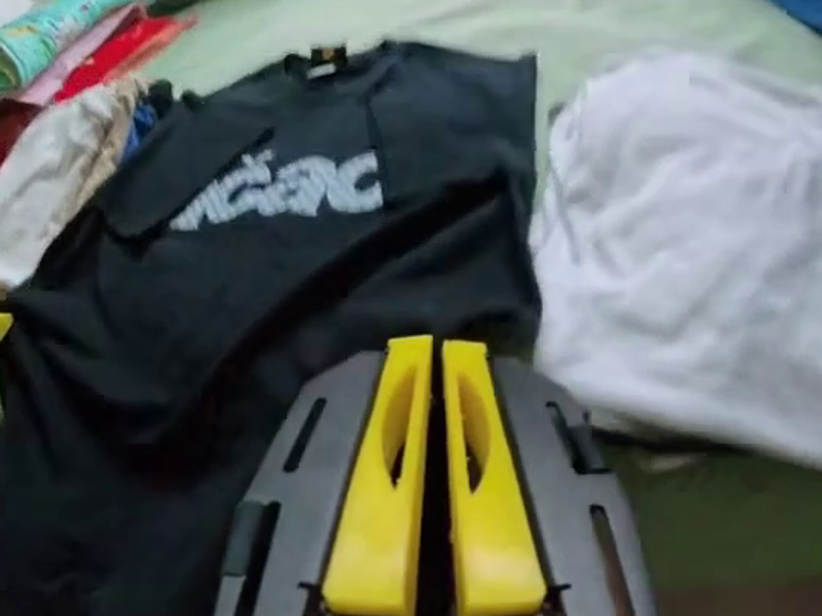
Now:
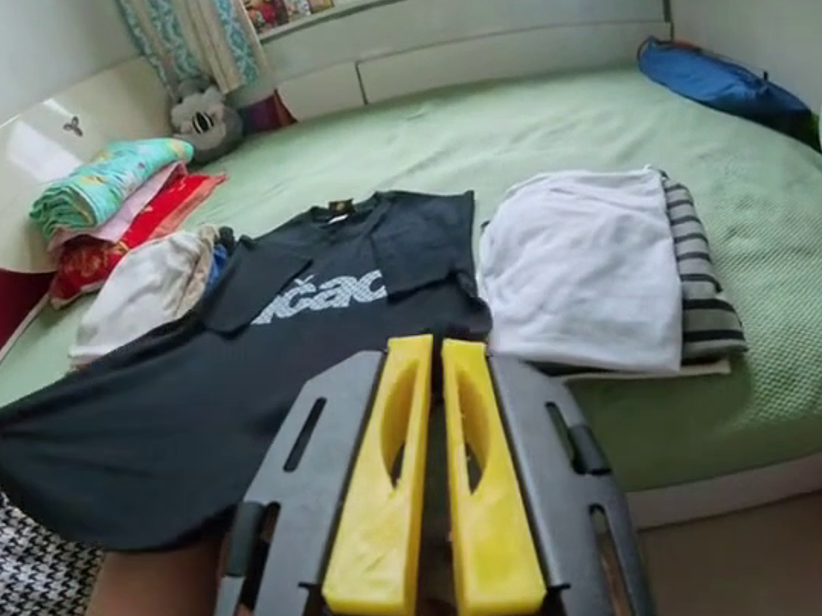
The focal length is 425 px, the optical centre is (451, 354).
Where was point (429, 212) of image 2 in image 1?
[462, 76]
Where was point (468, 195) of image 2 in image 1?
[528, 61]
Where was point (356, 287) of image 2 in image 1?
[332, 180]
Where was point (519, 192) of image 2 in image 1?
[626, 70]
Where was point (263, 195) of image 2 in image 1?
[233, 42]
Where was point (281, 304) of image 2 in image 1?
[216, 197]
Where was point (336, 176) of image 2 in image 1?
[331, 20]
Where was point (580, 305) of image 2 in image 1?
[767, 324]
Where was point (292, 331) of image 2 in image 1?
[227, 247]
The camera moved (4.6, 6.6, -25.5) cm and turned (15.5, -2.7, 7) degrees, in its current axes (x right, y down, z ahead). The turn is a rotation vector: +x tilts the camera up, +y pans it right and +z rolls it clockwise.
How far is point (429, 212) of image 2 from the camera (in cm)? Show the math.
In image 1: (462, 76)
Lens distortion: too large to triangulate
Estimated depth ≈ 77.7 cm
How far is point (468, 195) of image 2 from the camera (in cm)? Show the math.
In image 1: (528, 61)
Lens distortion: too large to triangulate
Estimated depth ≈ 76.6 cm
